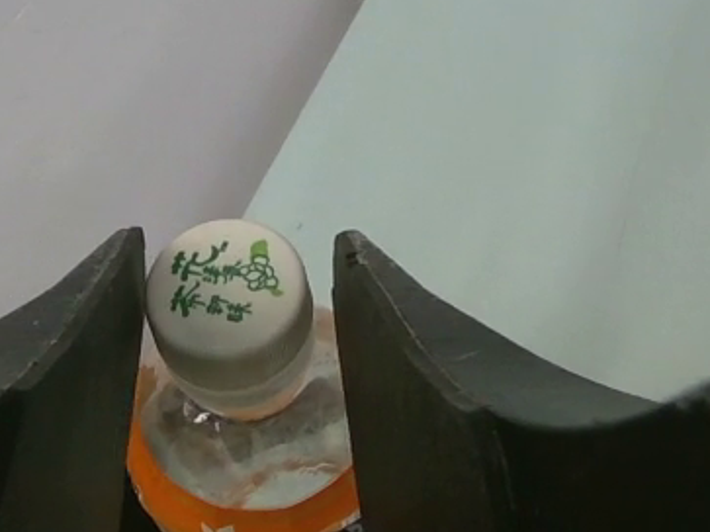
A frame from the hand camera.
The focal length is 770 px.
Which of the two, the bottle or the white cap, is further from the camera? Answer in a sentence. The bottle is the farther one.
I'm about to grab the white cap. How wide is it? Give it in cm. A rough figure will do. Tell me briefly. 3 cm
